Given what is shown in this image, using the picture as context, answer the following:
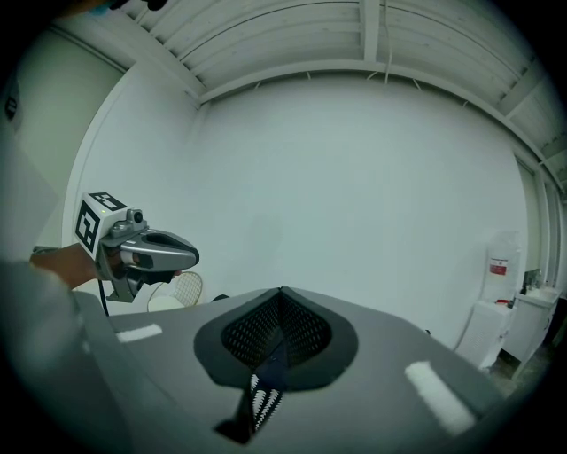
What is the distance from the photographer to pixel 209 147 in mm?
1323

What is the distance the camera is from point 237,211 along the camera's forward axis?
1102mm

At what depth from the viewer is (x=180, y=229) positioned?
127.9 centimetres

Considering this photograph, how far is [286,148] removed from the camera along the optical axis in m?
1.044

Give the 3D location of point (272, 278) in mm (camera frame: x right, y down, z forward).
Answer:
(-78, 401, 951)

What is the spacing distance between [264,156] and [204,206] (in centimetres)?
75.7

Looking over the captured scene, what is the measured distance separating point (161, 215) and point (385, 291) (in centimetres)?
226.8

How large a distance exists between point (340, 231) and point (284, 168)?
2.133 feet

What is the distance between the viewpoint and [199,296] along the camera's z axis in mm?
1073

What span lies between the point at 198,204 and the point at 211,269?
26.18 inches

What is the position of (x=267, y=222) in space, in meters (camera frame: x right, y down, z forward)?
(-0.114, -0.021, 1.015)

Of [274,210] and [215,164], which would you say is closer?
[274,210]

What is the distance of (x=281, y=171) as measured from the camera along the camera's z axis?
1.034 meters

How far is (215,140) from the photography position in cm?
130.8

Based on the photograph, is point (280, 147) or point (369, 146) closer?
point (369, 146)

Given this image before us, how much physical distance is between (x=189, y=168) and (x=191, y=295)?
1437 mm

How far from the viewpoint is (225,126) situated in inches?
51.08

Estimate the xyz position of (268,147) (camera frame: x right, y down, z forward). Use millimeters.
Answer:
(-125, -686, 1091)

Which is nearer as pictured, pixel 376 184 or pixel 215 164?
pixel 376 184

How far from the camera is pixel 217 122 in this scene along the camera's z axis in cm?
135.2

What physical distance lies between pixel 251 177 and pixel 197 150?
3.270 feet
